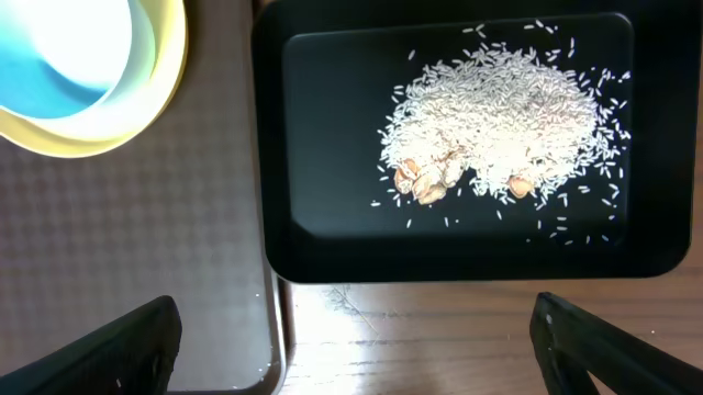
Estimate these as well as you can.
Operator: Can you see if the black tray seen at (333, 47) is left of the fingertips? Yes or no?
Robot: Yes.
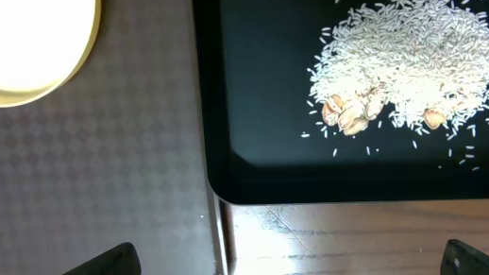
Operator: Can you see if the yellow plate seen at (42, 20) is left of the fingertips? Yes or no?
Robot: Yes.
